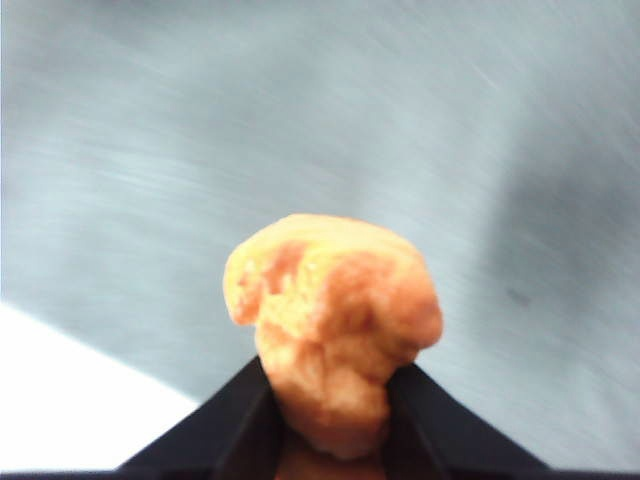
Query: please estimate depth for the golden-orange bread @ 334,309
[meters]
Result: 0.083 meters
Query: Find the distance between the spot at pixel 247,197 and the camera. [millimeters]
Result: 313 millimeters
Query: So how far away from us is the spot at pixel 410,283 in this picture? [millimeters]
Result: 85 millimeters
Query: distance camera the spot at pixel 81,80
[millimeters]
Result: 391 millimeters
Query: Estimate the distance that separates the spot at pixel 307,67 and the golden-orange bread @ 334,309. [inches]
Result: 9.9 inches
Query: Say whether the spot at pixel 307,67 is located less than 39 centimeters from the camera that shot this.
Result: yes
